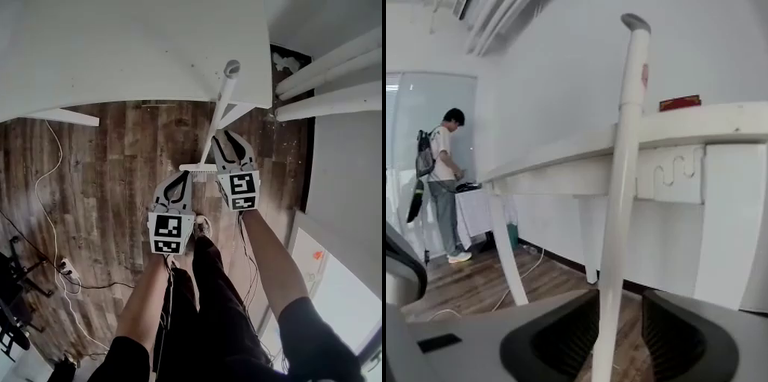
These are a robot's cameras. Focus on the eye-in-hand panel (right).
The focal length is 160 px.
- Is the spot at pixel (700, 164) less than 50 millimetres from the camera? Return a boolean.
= False
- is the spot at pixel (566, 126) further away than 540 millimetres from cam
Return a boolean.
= True
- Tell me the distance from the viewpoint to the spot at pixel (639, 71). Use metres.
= 0.125
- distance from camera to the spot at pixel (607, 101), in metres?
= 0.833
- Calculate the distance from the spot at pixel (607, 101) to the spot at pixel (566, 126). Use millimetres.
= 349
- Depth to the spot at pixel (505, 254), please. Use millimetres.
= 651
